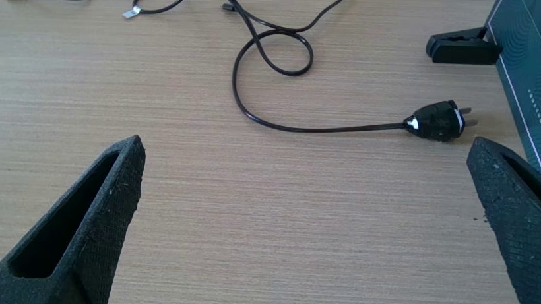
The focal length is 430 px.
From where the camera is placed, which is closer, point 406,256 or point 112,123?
point 406,256

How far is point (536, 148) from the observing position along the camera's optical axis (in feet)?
1.07

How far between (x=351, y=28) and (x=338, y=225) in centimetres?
22.4

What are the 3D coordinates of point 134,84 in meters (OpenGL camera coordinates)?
(-0.123, 0.061, -0.388)

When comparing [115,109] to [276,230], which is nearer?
[276,230]

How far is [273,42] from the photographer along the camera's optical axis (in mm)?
419

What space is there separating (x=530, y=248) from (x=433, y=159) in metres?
0.25

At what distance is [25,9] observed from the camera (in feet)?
1.50

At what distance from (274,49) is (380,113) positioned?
121mm

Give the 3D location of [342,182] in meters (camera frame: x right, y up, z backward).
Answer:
(0.055, -0.024, -0.321)

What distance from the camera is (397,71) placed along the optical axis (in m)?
0.39

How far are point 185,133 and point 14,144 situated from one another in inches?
5.47

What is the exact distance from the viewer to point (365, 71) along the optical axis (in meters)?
0.39

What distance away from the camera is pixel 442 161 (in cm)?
33.3

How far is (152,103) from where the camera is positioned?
372 mm

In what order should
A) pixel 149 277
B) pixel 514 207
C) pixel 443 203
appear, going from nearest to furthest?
pixel 514 207, pixel 149 277, pixel 443 203

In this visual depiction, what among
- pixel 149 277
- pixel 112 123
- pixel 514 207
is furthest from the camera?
pixel 112 123

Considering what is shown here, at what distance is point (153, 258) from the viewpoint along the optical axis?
28.7 centimetres

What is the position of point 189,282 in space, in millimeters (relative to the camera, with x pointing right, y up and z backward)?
(-53, -86, -276)

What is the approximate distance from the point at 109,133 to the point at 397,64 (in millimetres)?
265

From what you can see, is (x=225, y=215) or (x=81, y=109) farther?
(x=81, y=109)

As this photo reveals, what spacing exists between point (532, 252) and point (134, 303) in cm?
24.0

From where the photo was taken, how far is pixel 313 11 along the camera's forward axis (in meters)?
0.45
